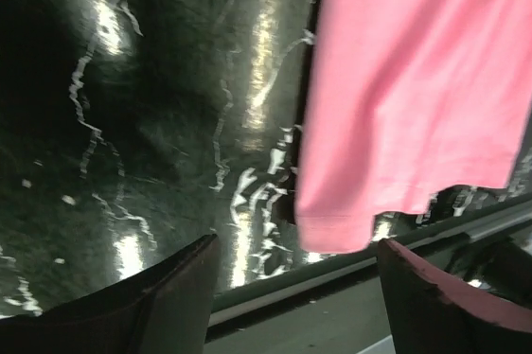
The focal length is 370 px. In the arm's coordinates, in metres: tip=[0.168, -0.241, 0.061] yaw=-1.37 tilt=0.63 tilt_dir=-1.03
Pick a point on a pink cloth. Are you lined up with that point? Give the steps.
Pink cloth: at (431, 56)
Where the gripper would land if it went straight down: (238, 181)
Error right in the picture ≈ 0.107 m
Error up in the picture ≈ 0.049 m
Picture right, in the arm's axes = (cos(yaw), sin(yaw)) = (cos(-1.37), sin(-1.37)) = (0.199, -0.980)
Picture up, in the arm's axes = (-sin(yaw), cos(yaw)) = (0.980, 0.199)
Move = error right * picture right + error up * picture up = 0.107 * (0.199, -0.980) + 0.049 * (0.980, 0.199) = (0.069, -0.095) m
Target = tip + move = (0.168, -0.241) + (0.069, -0.095) = (0.237, -0.336) m
Distance to move = sqrt(0.069^2 + (-0.095)^2) = 0.117 m
Lined up (within 0.02 m)? 0.117 >= 0.02, so no
